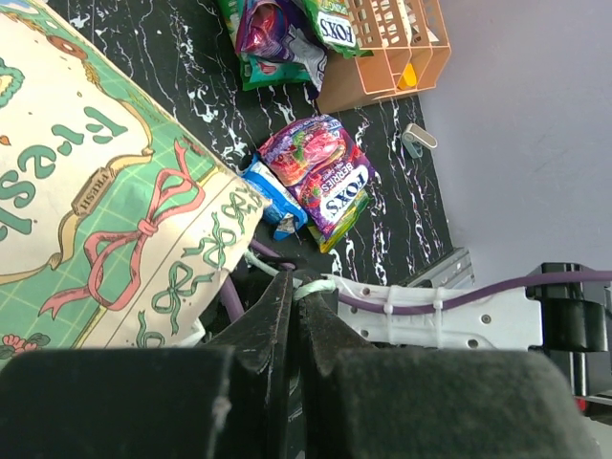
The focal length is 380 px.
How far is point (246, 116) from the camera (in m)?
0.48
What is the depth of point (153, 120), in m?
0.21
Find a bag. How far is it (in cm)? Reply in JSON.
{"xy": [126, 224], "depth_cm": 17.7}
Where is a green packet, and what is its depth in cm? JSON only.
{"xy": [258, 72], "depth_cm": 46.5}
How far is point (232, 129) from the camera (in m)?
0.47
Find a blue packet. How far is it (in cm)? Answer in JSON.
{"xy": [285, 214], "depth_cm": 46.6}
